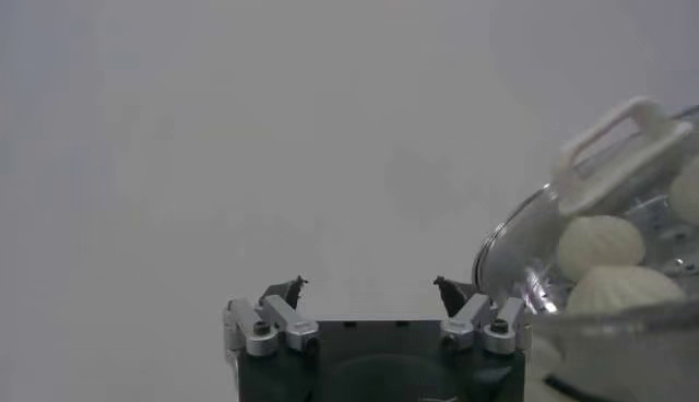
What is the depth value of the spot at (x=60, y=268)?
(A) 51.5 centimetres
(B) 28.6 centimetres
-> A
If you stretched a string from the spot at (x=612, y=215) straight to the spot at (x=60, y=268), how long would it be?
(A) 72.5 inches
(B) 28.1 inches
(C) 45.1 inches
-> B
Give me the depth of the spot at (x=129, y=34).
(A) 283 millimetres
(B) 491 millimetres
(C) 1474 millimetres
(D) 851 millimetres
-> B
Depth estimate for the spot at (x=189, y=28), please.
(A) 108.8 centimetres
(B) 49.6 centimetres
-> B
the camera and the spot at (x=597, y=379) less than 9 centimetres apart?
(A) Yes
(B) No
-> B
